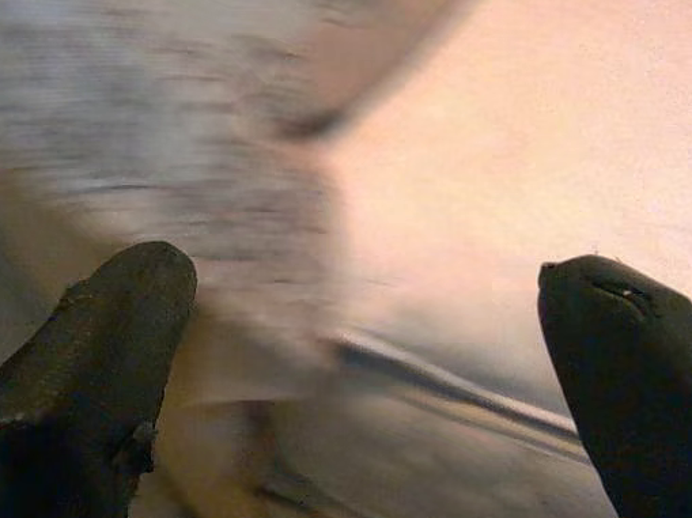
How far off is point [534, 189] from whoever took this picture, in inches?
15.9 inches
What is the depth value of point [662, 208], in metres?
0.397 metres
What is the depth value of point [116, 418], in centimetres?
6.8 centimetres
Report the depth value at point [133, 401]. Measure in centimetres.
7.3 centimetres
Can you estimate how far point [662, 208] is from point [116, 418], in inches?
16.4 inches
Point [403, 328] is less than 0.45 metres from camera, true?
yes
